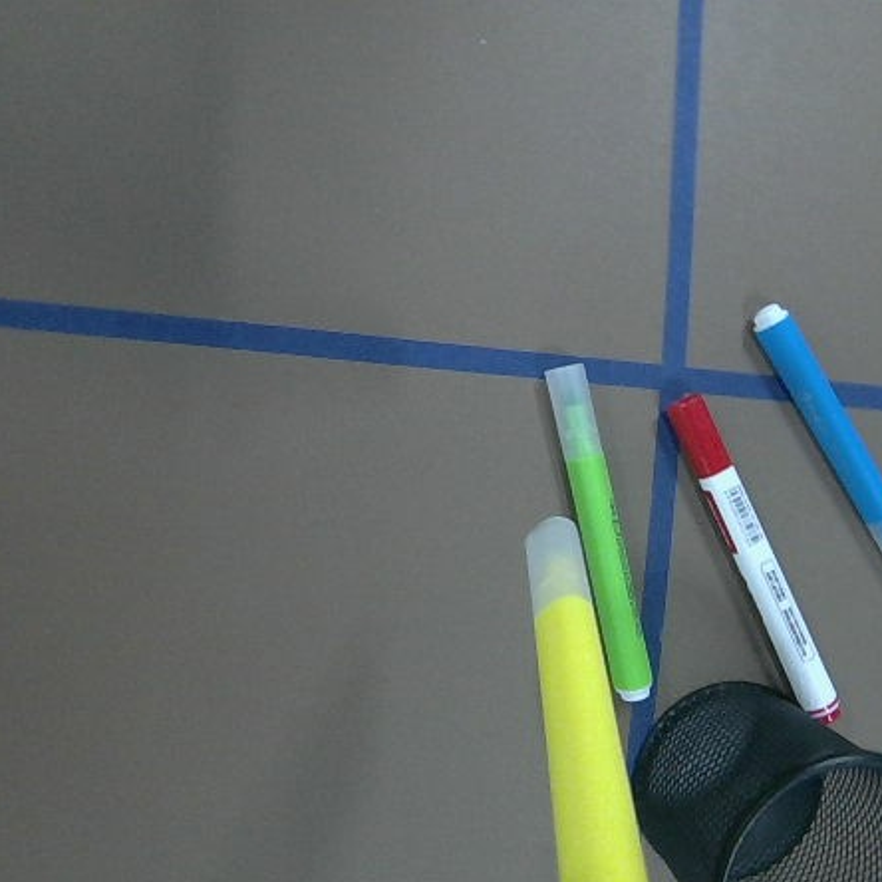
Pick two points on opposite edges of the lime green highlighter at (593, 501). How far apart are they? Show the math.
True span ~ 13.2 cm
Endpoints: (564, 366), (636, 700)
Span in pixels = sqrt((636 - 564)**2 + (700 - 366)**2) = 342 px
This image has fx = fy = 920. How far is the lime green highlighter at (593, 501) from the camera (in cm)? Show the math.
Distance = focal length * true span / span in pixels = 920 * 13.2 / 342 = 35.5 cm
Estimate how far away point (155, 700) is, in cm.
33.7
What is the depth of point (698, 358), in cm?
37.1
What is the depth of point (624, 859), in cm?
16.0
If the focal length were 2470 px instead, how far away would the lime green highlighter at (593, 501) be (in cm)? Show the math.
Distance = focal length * true span / span in pixels = 2470 * 13.2 / 342 = 95.3 cm
